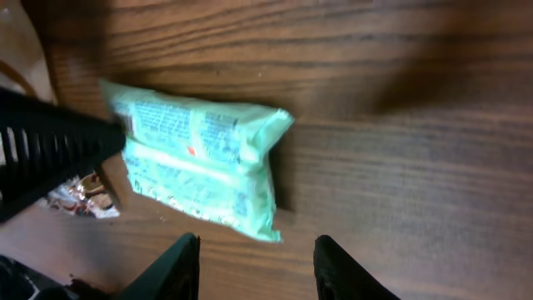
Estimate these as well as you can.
Input: is the packet at (201, 142) left of the jaws
Write 1 for yes and 0 for no.
Output: 1
